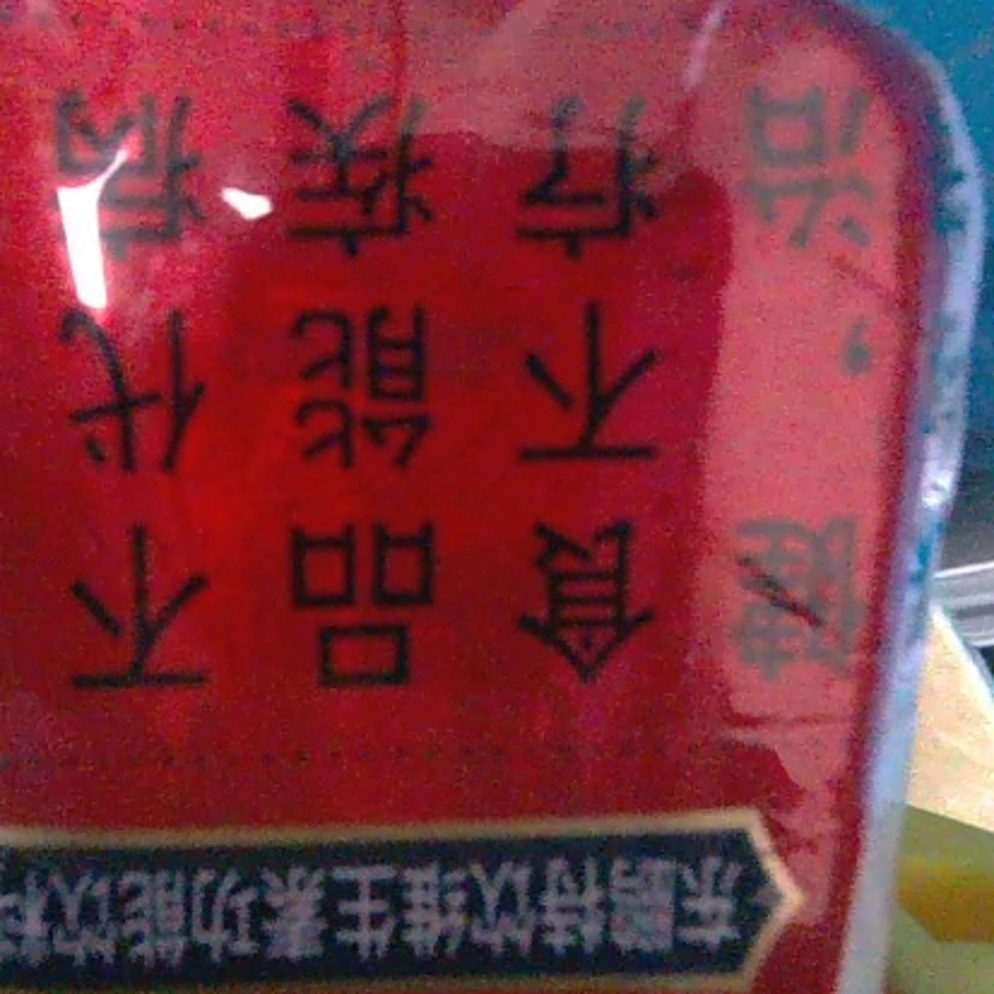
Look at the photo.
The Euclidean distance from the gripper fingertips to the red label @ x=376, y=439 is 2.1 inches.
